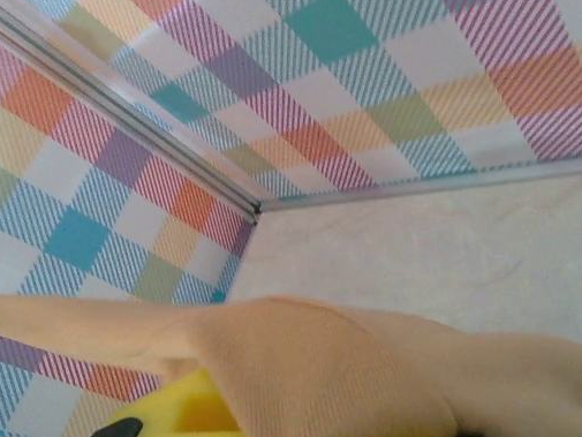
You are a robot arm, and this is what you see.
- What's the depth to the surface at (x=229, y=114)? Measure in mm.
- 759 mm
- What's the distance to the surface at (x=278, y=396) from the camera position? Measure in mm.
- 70 mm
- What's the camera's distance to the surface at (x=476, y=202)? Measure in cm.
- 63.5 cm
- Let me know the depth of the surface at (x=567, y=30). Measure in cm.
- 43.9 cm
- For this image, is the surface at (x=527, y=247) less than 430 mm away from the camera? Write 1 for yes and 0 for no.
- 0
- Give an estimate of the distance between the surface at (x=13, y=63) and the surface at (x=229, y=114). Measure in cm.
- 36.8 cm
